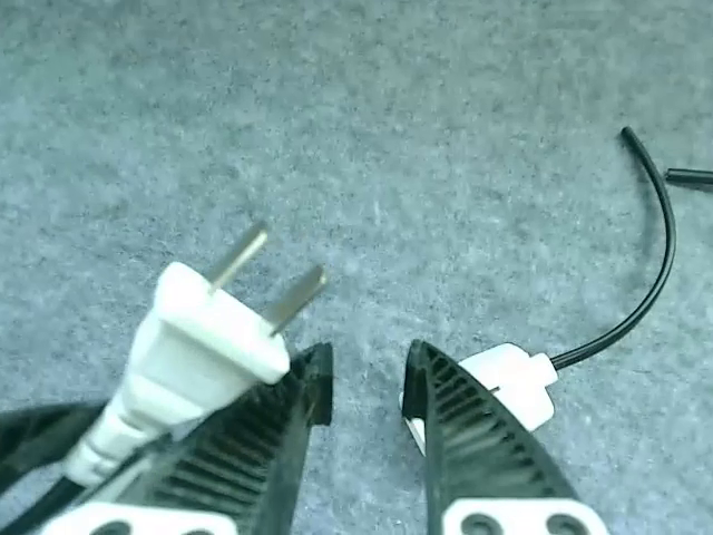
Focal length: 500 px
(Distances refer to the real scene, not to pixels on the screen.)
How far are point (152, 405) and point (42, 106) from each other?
The real-world distance between point (152, 405) and point (42, 106) is approximately 21.0 centimetres.
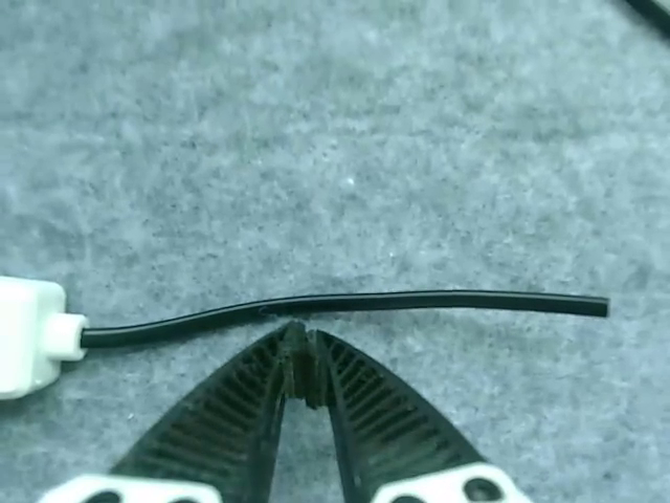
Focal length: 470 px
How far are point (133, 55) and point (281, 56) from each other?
The real-world distance between point (133, 55) and point (281, 56) is approximately 4.2 centimetres.
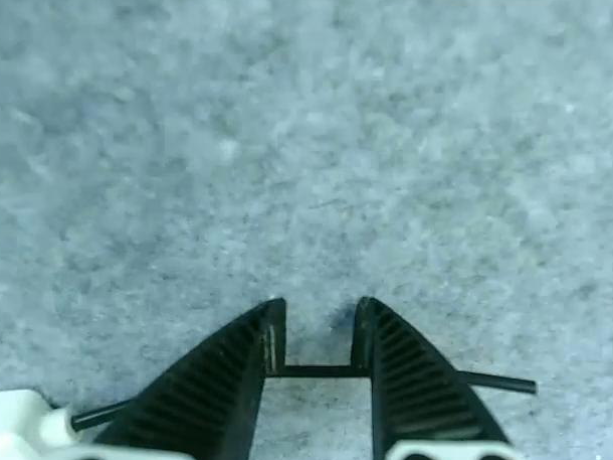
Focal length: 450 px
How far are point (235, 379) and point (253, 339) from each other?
The real-world distance between point (235, 379) and point (253, 339) is approximately 1.2 centimetres.
